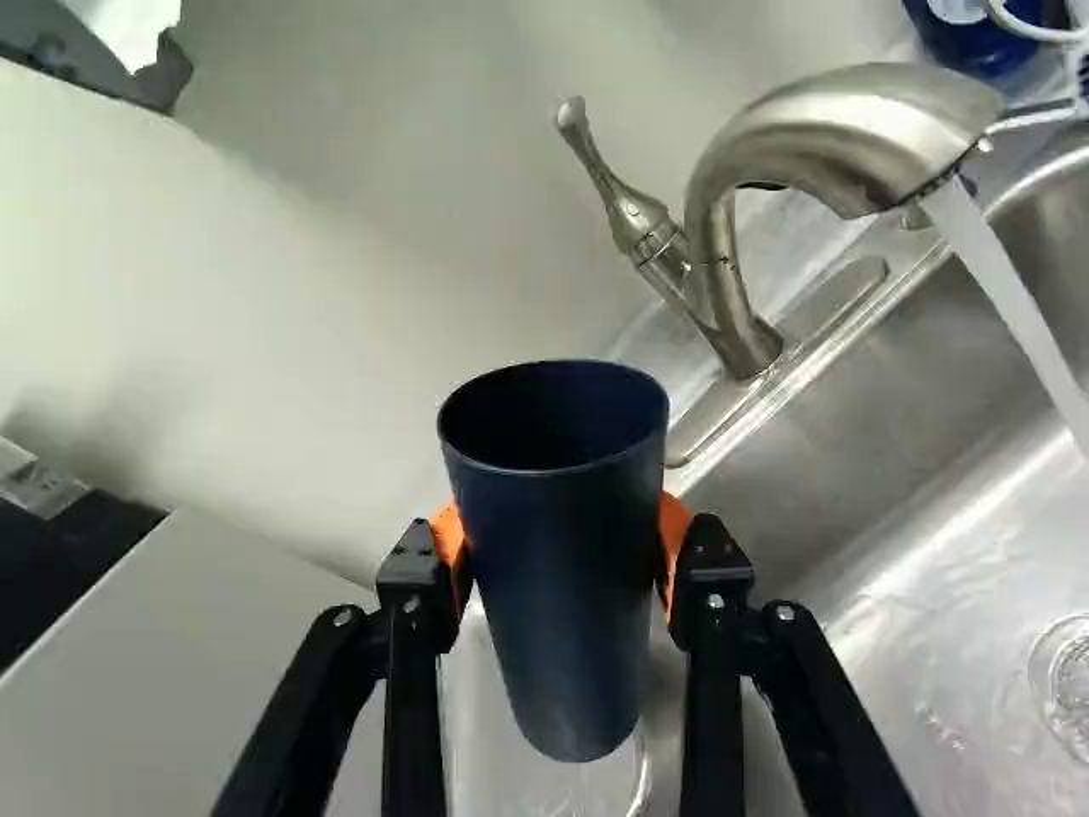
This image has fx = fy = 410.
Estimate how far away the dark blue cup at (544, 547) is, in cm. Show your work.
Real size ≈ 15.1 cm
Endpoints: (533, 744), (556, 361)
Size in the image = √((556 - 533)² + (744 - 361)²) = 384 px
Depth = focal length × real size / size in the image = 410 × 15.1 / 384 = 16.1 cm
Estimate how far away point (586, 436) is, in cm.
16.6
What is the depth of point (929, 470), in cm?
37.1
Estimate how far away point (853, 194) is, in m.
0.14
